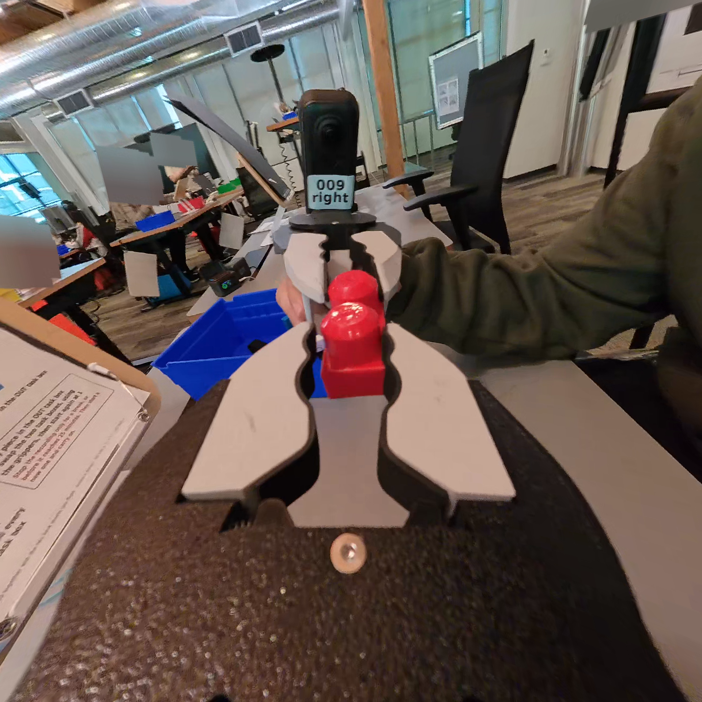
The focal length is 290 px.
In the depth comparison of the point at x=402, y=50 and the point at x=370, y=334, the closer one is the point at x=370, y=334.
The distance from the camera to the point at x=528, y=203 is 2.91m.
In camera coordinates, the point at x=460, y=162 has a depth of 1.28m.
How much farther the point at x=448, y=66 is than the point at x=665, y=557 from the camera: 1.26m.
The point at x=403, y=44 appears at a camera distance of 4.80m.
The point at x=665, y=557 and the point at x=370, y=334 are 0.29m apart.
